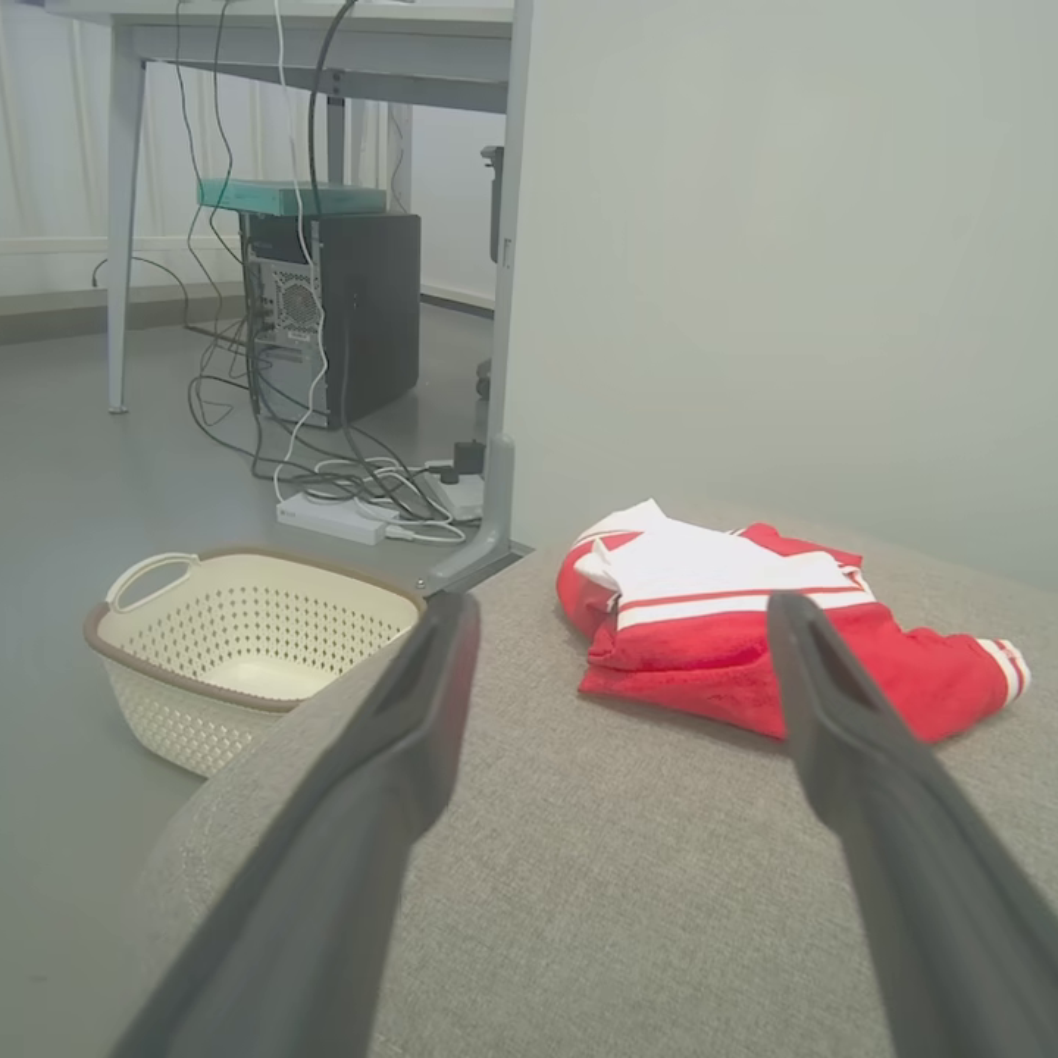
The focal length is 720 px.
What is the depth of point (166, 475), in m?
1.343
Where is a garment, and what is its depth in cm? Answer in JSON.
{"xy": [664, 582], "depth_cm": 33.1}
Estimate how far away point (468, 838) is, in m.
0.260
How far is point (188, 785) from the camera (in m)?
0.704
